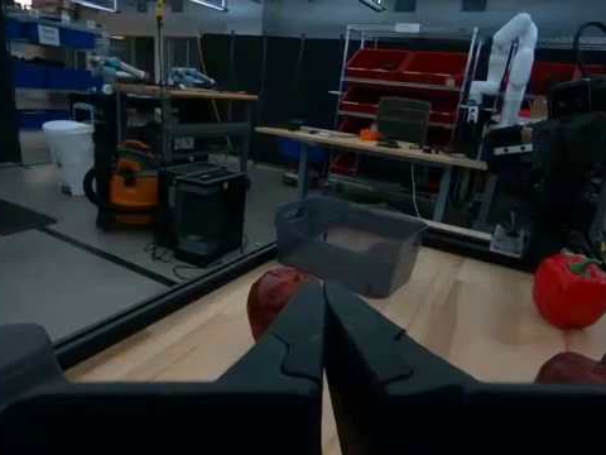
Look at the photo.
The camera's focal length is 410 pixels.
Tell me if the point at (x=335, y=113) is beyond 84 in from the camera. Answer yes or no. Yes
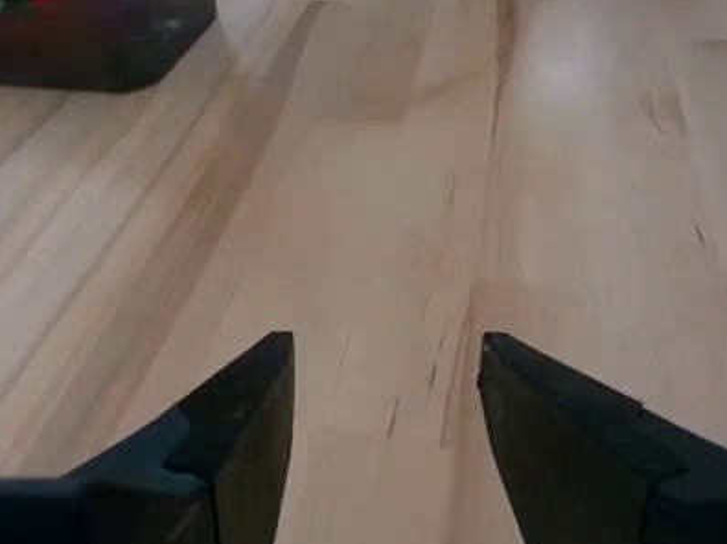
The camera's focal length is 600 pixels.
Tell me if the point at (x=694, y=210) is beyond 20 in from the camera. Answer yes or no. No
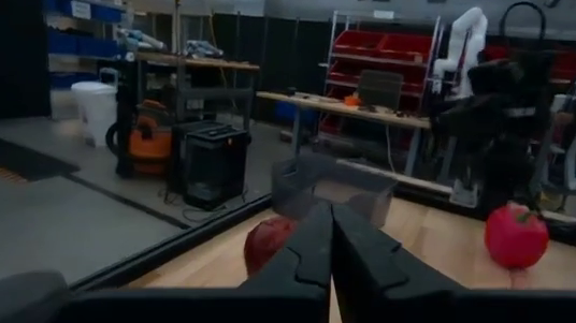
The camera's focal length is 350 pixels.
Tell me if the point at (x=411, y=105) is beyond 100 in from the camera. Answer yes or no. Yes
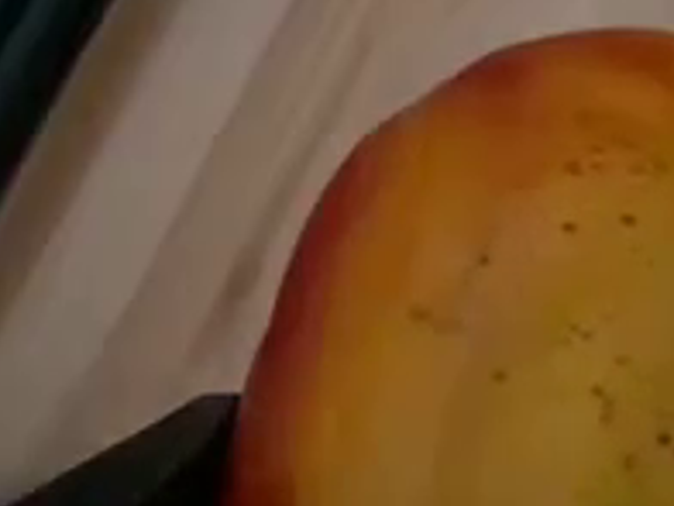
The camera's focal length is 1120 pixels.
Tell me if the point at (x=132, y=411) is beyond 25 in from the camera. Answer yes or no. No
